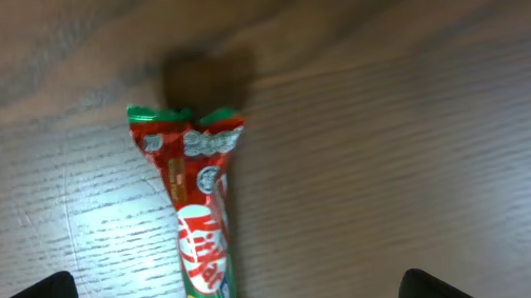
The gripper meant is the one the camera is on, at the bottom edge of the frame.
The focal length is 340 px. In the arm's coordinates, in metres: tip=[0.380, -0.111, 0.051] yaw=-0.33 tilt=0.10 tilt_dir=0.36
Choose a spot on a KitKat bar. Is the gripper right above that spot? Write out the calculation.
KitKat bar: at (188, 146)
Where the gripper would land: (225, 232)
Error right in the image ≈ -0.013 m
Error up in the image ≈ 0.034 m
Image right, in the arm's axes = (cos(yaw), sin(yaw)) = (cos(-0.33), sin(-0.33)) = (0.946, -0.324)
Image up, in the arm's axes = (-sin(yaw), cos(yaw)) = (0.324, 0.946)
Move = error right * image right + error up * image up = -0.013 * (0.946, -0.324) + 0.034 * (0.324, 0.946) = (-0.001, 0.036) m
Target = tip + move = (0.380, -0.111) + (-0.001, 0.036) = (0.379, -0.075) m
Length of the move = sqrt((-0.001)^2 + 0.036^2) = 0.036 m
Lined up (within 0.02 m)? 0.036 >= 0.02, so no
